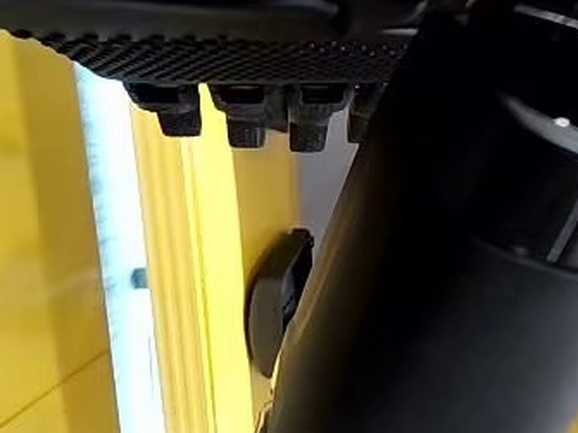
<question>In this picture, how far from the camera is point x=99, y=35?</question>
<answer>~0.072 m</answer>
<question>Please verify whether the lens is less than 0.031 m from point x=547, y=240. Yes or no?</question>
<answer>no</answer>
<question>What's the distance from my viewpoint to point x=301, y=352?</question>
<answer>~0.072 m</answer>
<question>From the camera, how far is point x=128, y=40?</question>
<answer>~0.075 m</answer>
